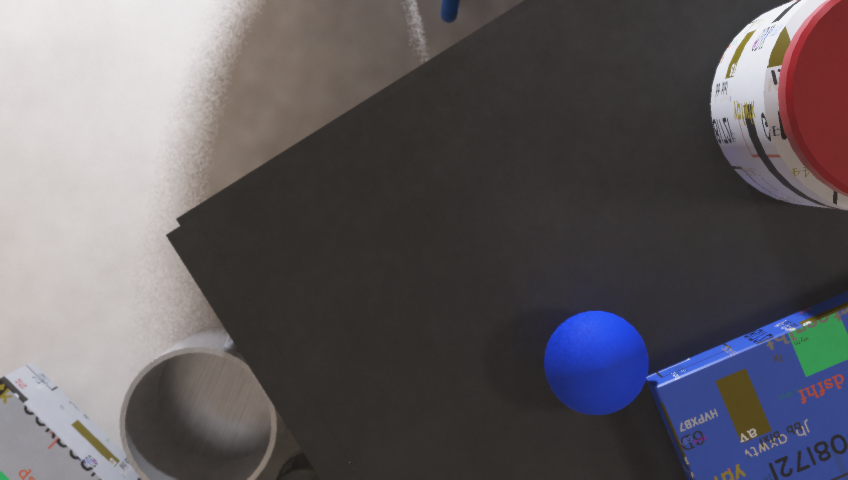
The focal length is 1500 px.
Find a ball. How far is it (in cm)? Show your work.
Location: (596, 363)
Endpoints: (544, 363), (648, 363)
Apparent size = 648 - 544 = 104 px
Physical size ≈ 4.2 cm
Distance from the camera = focal length · physical size / apparent size = 1500 · 4.2 / 104 = 60.6 cm
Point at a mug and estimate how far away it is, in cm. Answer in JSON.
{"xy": [199, 414], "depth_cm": 92.5}
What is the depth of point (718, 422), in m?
0.611
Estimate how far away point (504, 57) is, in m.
0.632
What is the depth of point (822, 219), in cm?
63.5
